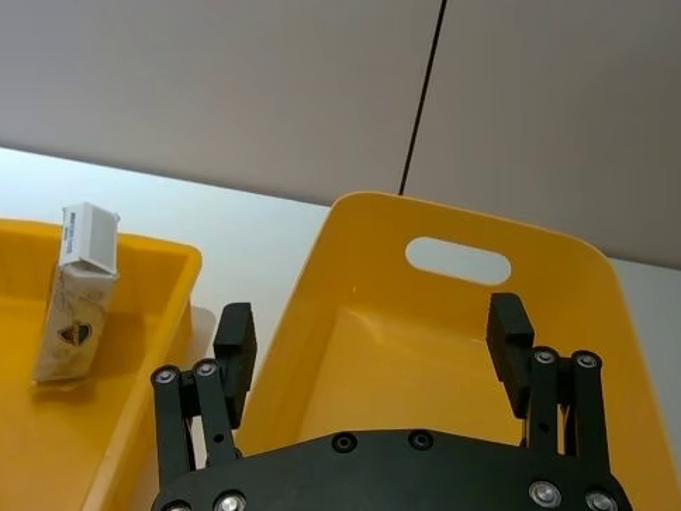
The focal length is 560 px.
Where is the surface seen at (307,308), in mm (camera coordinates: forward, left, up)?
(365, 21, -35)

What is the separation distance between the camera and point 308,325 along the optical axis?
0.384 metres

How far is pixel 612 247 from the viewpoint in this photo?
563 mm

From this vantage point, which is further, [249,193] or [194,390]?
[249,193]

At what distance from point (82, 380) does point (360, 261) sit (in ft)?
0.713

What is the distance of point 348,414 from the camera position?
40.1 cm

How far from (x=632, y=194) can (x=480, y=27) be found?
22.1 cm

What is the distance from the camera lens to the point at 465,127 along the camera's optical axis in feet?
1.652

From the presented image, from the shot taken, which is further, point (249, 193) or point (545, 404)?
point (249, 193)

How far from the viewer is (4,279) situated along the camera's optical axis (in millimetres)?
421

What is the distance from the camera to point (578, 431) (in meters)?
0.137

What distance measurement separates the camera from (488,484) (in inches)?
4.41

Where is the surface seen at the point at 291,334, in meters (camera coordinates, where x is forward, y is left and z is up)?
(0.333, 0.029, -0.047)

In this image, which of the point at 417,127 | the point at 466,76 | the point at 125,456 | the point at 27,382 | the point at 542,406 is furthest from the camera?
the point at 417,127

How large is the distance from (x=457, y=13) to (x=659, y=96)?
183mm

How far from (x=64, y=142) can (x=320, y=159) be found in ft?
0.890

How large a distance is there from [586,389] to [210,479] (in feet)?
0.315

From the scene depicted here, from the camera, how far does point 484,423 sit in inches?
16.16

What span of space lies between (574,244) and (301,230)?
0.258 metres

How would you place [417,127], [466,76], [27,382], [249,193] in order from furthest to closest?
[249,193] > [417,127] > [466,76] > [27,382]

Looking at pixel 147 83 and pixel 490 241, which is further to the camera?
pixel 147 83

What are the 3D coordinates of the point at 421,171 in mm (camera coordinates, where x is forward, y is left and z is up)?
(544, -80, 84)

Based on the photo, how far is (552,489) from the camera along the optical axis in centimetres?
11.1
